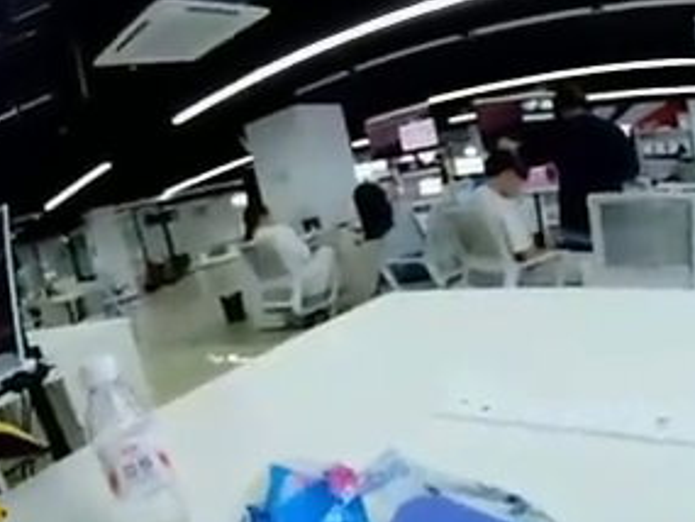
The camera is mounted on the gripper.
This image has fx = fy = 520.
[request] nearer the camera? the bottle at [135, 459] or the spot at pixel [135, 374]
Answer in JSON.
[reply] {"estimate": "bottle at [135, 459]"}
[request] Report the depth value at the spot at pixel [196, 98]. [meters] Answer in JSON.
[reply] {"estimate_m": 5.130}
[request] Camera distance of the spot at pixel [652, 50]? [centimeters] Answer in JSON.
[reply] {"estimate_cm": 482.7}
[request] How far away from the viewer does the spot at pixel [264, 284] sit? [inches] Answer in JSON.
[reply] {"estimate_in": 138.0}
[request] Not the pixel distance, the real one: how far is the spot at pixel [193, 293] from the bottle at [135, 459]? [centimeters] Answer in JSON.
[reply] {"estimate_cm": 523.8}
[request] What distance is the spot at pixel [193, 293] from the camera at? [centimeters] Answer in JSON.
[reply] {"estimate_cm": 538.1}
